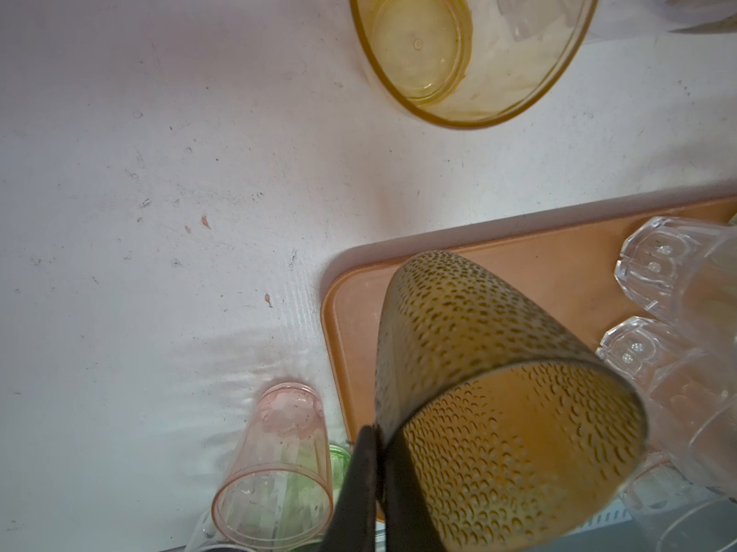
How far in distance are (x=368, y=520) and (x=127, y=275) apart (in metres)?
0.221

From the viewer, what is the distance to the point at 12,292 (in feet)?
0.680

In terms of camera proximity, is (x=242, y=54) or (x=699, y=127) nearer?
(x=242, y=54)

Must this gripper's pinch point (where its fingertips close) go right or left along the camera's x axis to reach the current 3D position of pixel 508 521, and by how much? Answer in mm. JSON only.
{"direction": "right", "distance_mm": 46}

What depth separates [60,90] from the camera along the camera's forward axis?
16.8 cm

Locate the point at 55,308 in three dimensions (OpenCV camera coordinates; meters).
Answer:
(-0.209, 0.020, 0.214)

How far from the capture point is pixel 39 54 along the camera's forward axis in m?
0.162

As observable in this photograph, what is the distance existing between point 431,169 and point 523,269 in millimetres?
103

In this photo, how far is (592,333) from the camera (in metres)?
0.265

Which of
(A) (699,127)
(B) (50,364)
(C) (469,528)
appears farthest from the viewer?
(B) (50,364)

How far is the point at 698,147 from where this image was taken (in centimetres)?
21.1

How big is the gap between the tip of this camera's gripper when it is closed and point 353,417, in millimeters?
191

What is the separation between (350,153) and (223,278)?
0.385 ft

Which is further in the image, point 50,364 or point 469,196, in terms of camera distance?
point 50,364

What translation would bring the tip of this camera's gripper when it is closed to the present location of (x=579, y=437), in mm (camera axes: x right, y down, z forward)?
(69, 1, 8)

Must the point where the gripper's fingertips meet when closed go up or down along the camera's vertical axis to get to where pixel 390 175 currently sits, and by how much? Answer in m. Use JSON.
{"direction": "up", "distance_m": 0.111}

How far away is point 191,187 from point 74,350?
0.146 meters

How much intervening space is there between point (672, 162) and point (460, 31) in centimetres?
18.1

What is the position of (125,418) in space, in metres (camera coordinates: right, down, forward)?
(-0.193, 0.106, 0.254)

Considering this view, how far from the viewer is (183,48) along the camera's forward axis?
0.542 ft

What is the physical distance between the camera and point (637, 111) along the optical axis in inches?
7.76

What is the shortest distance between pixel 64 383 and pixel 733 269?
442 millimetres

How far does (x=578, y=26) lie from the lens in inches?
3.98

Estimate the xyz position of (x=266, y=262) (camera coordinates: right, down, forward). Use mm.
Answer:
(-69, -9, 214)

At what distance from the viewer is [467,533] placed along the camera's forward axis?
0.104m

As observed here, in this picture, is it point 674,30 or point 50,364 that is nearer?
point 674,30

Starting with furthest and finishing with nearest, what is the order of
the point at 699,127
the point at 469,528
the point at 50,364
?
the point at 50,364, the point at 699,127, the point at 469,528
